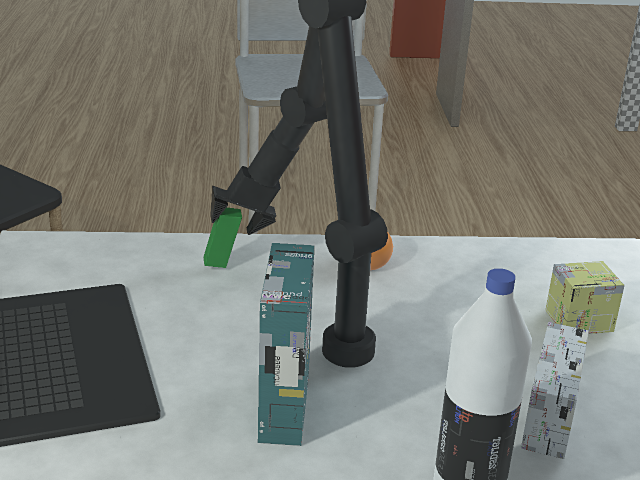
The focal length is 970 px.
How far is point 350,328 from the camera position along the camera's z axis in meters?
1.39

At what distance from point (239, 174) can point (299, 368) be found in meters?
0.43

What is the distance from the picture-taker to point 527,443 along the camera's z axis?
1.26 meters

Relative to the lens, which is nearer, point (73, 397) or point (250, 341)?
point (73, 397)

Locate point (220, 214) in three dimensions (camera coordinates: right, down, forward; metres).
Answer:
(-0.159, -0.041, 1.549)

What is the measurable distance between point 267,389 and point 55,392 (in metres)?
0.31

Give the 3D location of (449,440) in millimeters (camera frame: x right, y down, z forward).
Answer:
(150, 233, 1126)

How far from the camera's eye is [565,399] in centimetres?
121.5

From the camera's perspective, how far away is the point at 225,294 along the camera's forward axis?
1.57m

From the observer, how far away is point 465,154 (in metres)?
3.72

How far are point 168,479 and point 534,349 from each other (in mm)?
597

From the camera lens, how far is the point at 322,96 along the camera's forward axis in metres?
1.41

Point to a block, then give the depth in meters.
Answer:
(222, 238), 1.585 meters

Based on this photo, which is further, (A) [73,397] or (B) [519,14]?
(B) [519,14]

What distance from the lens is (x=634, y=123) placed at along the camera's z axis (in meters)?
3.98

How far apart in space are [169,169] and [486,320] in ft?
8.41

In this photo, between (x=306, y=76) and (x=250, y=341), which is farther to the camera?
(x=250, y=341)

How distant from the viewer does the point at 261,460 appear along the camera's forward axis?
123.0cm
